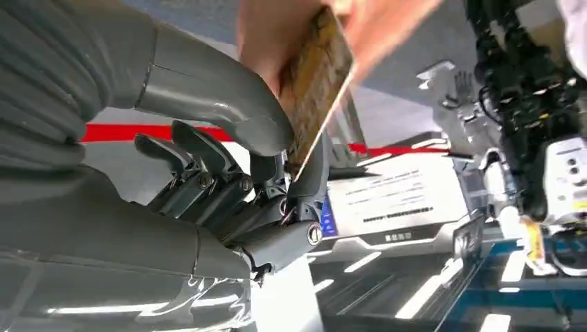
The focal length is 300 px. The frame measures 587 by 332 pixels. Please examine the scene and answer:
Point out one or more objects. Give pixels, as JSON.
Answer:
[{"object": "yellowish card", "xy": [315, 83]}]

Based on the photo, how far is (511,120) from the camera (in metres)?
1.520

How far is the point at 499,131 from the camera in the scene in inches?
62.25

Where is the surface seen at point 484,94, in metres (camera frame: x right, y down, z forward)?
(1.027, -0.397, 1.597)

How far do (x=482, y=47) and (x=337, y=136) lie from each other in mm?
1065

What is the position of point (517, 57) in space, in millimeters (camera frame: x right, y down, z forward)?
(1190, -589, 1579)

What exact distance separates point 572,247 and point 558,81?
842mm

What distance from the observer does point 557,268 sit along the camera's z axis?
146.1cm

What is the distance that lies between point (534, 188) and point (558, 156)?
0.178 m

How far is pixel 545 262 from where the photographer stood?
1473mm

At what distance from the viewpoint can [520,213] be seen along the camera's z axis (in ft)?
4.971

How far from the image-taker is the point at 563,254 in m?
1.472

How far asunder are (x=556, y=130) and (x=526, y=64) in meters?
0.372

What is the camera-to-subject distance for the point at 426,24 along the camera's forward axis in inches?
88.28

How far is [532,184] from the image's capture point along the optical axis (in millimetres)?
1469
